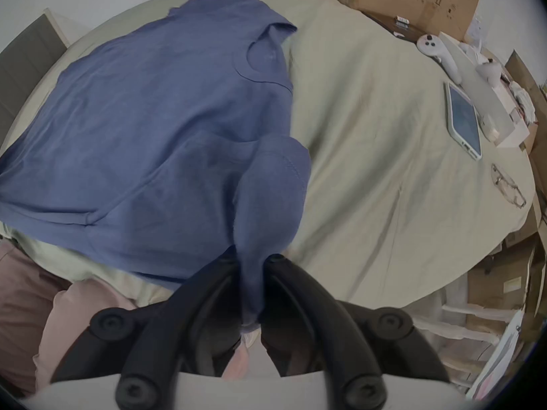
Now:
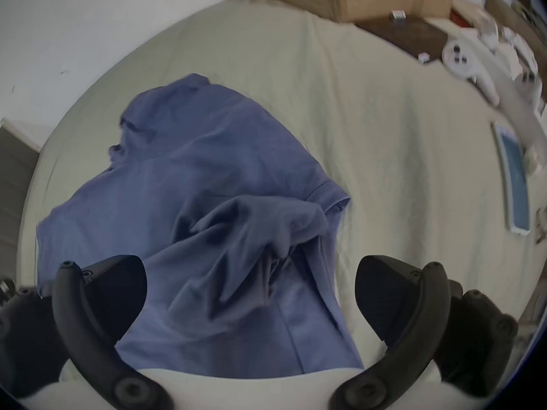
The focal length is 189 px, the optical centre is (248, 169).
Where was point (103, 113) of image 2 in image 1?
[153, 14]
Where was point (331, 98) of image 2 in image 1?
[314, 26]
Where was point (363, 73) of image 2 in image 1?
[343, 25]
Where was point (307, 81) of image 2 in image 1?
[304, 18]
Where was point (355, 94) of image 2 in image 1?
[330, 29]
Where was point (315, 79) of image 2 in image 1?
[309, 19]
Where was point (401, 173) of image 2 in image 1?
[341, 57]
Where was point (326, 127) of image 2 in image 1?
[303, 32]
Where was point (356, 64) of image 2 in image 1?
[342, 22]
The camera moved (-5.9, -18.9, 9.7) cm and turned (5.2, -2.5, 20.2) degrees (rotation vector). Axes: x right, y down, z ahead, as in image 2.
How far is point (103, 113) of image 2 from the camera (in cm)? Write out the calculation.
Match in image 1: (153, 14)
Lens distortion: too large to triangulate
Depth by eye ≈ 40.6 cm
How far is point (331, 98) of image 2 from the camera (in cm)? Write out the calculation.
Match in image 1: (314, 26)
Lens distortion: too large to triangulate
Depth by eye ≈ 20.2 cm
